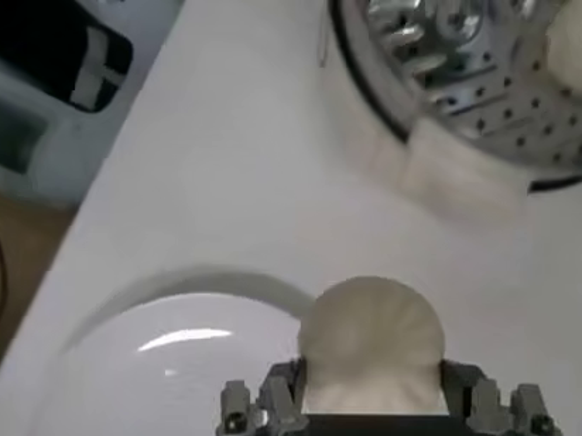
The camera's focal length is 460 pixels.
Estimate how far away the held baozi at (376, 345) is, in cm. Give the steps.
True span ~ 7.4 cm
Edges: (298, 345), (444, 345)
Span in pixels = 444 - 298 = 146 px
Depth = focal length * true span / span in pixels = 460 * 7.4 / 146 = 23.3 cm
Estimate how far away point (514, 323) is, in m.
0.512
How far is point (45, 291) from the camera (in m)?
0.430
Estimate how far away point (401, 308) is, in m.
0.236
